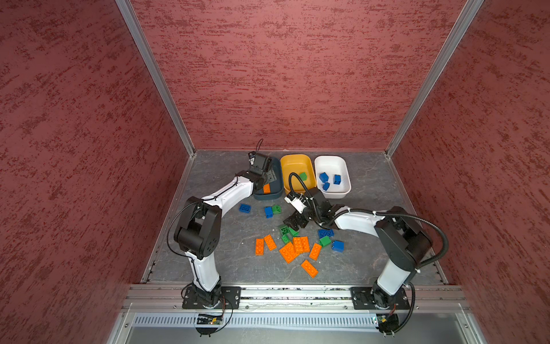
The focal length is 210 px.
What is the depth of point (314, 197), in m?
0.729
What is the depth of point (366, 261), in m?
0.848
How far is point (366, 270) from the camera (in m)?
0.829
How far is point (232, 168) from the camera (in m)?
1.163
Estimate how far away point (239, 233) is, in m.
0.924
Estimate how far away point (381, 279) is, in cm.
64.2
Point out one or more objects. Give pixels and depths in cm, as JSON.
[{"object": "orange lego right tilted", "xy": [315, 251], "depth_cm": 86.6}, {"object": "orange lego", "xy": [259, 248], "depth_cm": 86.5}, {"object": "orange lego large", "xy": [288, 252], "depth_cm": 86.3}, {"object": "orange lego", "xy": [311, 270], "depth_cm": 81.8}]
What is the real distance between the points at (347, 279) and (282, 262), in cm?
25.9
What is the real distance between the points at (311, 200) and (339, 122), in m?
0.559
